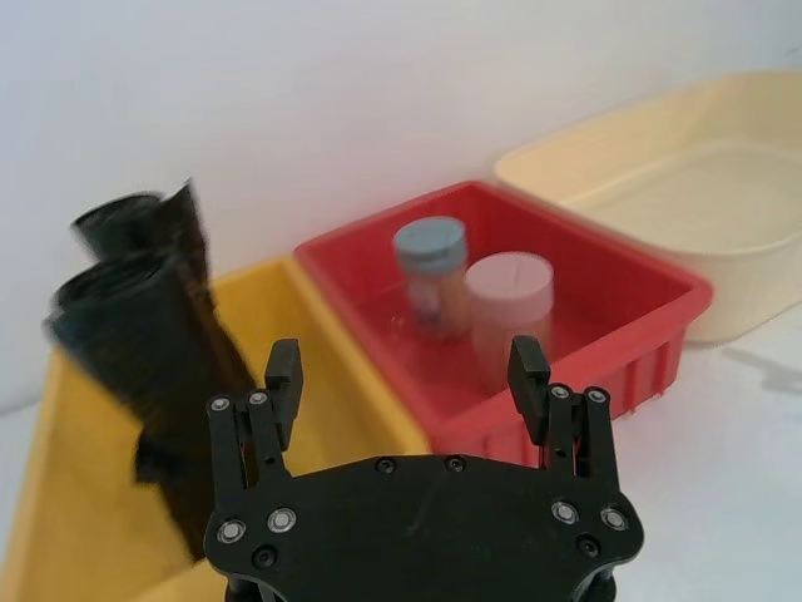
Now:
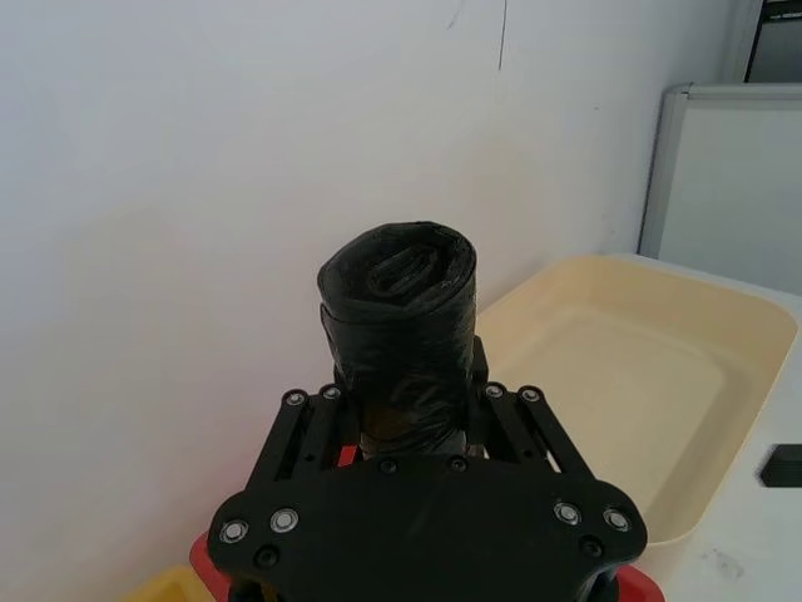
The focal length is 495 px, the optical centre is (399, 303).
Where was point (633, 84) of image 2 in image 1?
out of view
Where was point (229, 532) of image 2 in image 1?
on the gripper
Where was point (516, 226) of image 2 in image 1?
[635, 51]
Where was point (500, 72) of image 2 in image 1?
out of view
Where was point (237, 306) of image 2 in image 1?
[324, 77]
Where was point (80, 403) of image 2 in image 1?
[199, 133]
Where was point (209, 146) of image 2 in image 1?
out of view
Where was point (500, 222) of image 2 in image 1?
[613, 42]
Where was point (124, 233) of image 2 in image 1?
out of view
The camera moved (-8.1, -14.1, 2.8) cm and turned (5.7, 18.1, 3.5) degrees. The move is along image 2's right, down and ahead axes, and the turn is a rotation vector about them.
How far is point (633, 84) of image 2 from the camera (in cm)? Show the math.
Same point in image 1: out of view, so can't triangulate
Estimated depth ≈ 71.5 cm
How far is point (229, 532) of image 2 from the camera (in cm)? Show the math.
Same point in image 1: it moves with the camera, so can't triangulate
Estimated depth ≈ 10.5 cm
